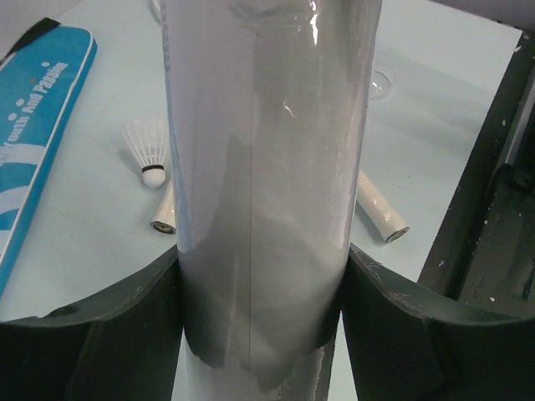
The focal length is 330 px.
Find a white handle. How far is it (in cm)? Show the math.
Location: (390, 225)
Endpoints: (368, 214), (386, 199)
Span in pixels = sqrt((386 - 368)^2 + (214 - 199)^2) = 23 px
Physical span ≈ 2.6 cm
Distance from the camera = focal length * physical span / span in pixels = 330 * 2.6 / 23 = 37.3 cm
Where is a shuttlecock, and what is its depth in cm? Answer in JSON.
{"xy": [145, 135], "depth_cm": 43.9}
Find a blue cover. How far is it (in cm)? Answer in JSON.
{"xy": [43, 77], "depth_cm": 46.4}
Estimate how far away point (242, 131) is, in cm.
8.3
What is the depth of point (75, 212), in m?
0.384
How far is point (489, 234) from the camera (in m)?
0.368
